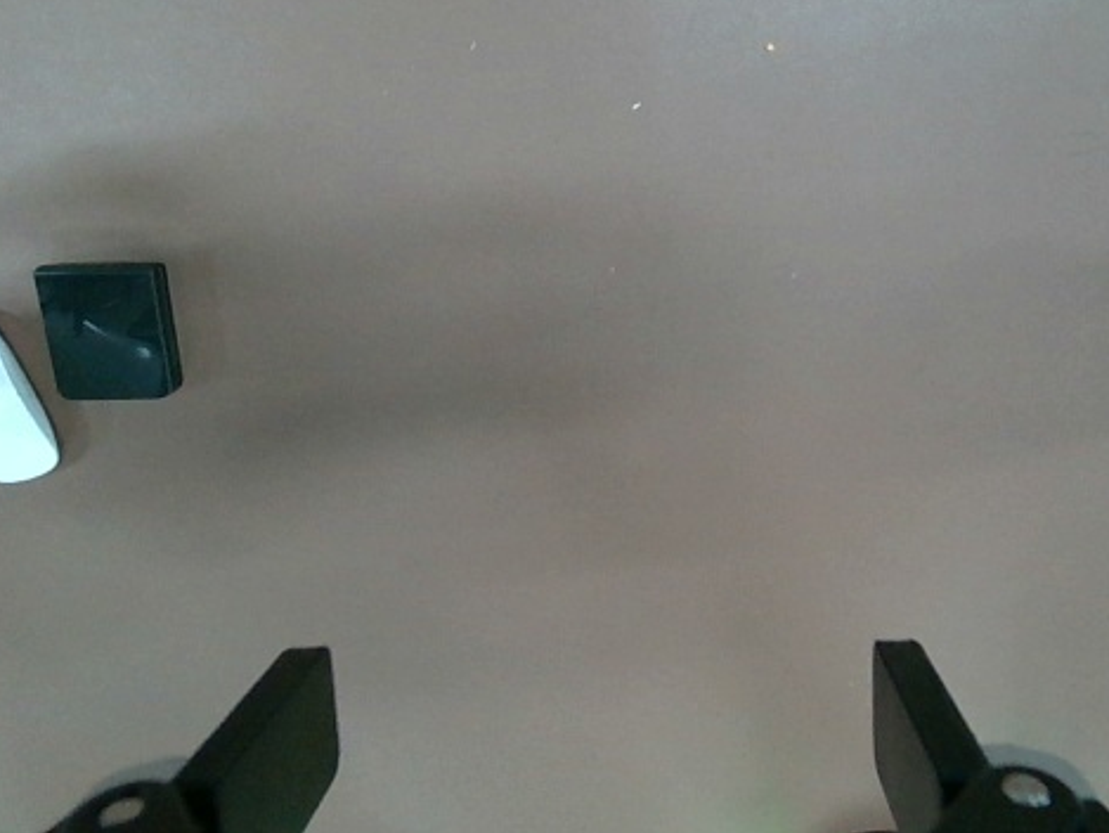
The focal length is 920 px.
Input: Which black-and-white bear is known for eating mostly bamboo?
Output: The giant panda
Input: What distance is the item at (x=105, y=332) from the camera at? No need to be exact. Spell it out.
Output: Fifty-five centimetres
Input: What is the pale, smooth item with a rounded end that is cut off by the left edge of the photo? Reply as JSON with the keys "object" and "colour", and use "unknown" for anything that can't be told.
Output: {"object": "unknown", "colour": "white"}
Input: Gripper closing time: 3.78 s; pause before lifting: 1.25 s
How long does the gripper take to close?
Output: 3.78 s
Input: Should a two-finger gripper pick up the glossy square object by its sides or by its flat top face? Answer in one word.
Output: Sides
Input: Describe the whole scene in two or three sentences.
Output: A plain greyish-brown surface fills most of the view, with soft shadows and a few tiny pale specks on it. On the left are a dark, glossy, square object and part of a smooth white item. Two black gripper fingers reach in from the bottom corners.
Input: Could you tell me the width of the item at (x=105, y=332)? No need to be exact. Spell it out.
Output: Eight centimetres
